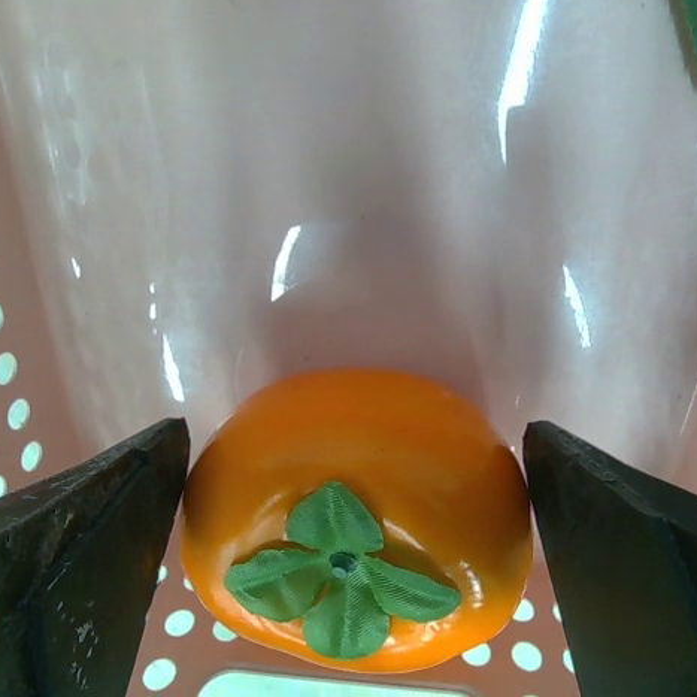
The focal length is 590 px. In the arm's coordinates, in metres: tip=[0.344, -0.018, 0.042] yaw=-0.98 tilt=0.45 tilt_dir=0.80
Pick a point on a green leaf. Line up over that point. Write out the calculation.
Green leaf: pixel (330, 521)
Going straight down, the gripper lands at: (356, 423)
Error right in the image ≈ -0.001 m
Error up in the image ≈ 0.000 m
Image right, in the arm's axes = (cos(yaw), sin(yaw)) = (cos(-0.98), sin(-0.98)) = (0.557, -0.830)
Image up, in the arm's axes = (-sin(yaw), cos(yaw)) = (0.830, 0.557)
Move = error right × image right + error up × image up = -0.001 × (0.557, -0.830) + 0.000 × (0.830, 0.557) = (-0.001, 0.001) m
Goal = tip + move = (0.344, -0.018) + (-0.001, 0.001) = (0.343, -0.017) m
Distance to move = √((-0.001)² + 0.001²) = 0.001 m
Lined up before moving (within 0.02 m)? 0.001 < 0.02, so yes
